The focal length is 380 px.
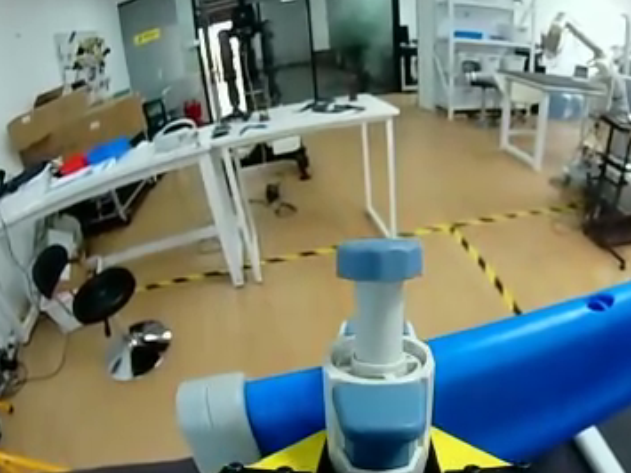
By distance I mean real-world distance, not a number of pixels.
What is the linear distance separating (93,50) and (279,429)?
494.7 cm

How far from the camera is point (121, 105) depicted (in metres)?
2.72

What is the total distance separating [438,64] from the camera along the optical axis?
404.0cm

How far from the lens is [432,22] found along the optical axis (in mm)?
3837

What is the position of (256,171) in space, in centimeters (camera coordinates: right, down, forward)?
(-51.4, -56.6, 322.8)

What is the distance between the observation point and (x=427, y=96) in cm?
450.5

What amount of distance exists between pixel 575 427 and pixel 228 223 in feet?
6.17

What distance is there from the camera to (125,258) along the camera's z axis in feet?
6.60

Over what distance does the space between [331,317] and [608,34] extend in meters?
5.69

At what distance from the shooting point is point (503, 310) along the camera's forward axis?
4.753 ft

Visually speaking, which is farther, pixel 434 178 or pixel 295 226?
pixel 434 178

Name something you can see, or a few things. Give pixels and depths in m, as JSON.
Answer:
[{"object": "pipette", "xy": [377, 381], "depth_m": 0.084}]

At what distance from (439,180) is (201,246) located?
168.9 centimetres

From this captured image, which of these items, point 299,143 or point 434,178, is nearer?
point 434,178

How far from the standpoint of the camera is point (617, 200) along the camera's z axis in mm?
1562

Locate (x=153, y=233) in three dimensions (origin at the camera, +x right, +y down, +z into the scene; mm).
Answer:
(-1183, -51, 2584)

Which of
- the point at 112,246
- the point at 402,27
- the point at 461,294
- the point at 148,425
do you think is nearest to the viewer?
the point at 148,425

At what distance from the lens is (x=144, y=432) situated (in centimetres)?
121.5
